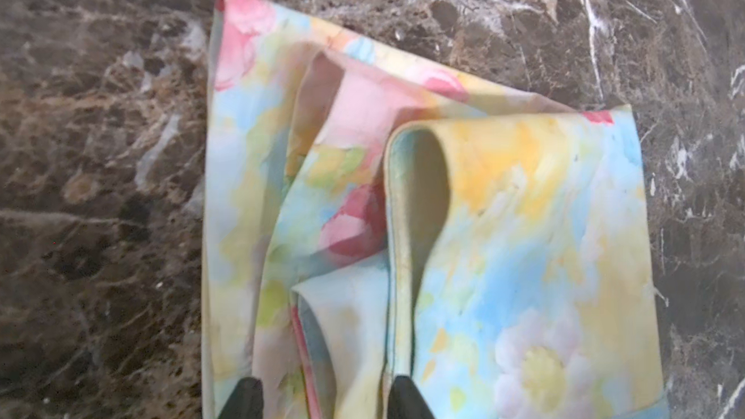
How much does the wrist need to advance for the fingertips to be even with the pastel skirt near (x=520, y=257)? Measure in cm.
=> 4.8 centimeters more.
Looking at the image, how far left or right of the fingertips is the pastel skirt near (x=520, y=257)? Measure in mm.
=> Roughly 70 millimeters right for the pastel skirt near (x=520, y=257).
